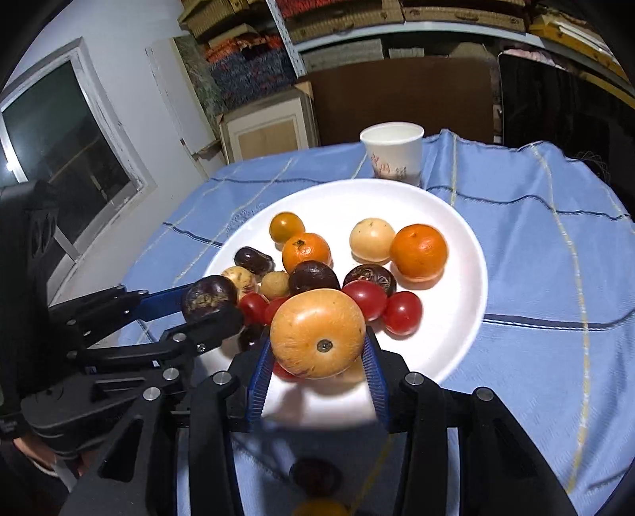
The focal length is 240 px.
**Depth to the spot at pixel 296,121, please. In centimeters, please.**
104.7 centimeters

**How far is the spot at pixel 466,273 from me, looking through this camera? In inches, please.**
6.4 inches

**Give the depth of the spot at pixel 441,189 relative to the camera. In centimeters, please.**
26.5 centimeters

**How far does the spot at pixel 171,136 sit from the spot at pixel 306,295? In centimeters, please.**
147.6 centimeters

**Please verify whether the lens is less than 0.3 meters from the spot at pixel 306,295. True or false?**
true

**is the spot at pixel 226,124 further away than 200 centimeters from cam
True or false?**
false

